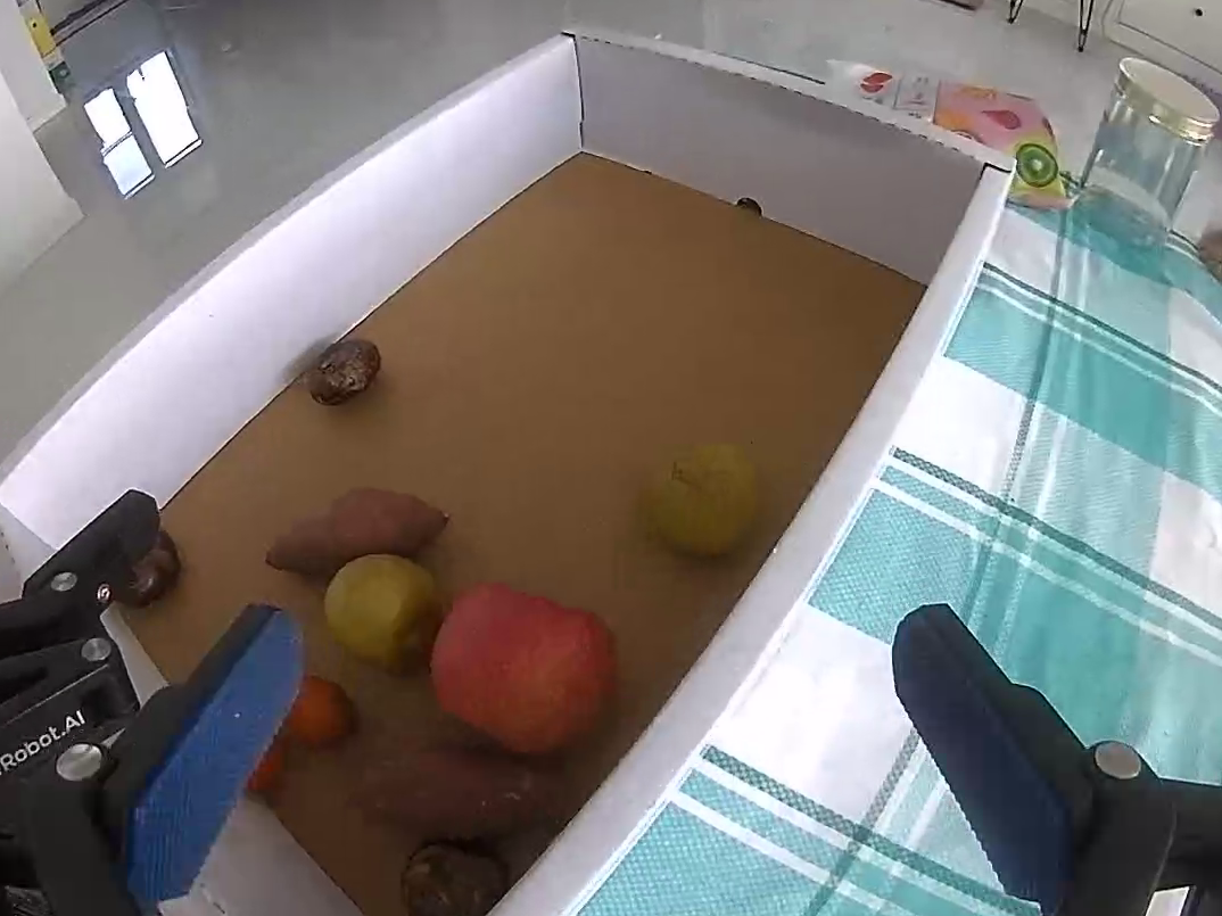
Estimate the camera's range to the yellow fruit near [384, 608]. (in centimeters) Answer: 25.7 cm
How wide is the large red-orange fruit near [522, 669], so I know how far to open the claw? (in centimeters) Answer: 6.1 cm
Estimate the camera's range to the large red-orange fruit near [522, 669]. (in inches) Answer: 8.3 in
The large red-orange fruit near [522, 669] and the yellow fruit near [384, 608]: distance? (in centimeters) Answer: 7.5 cm
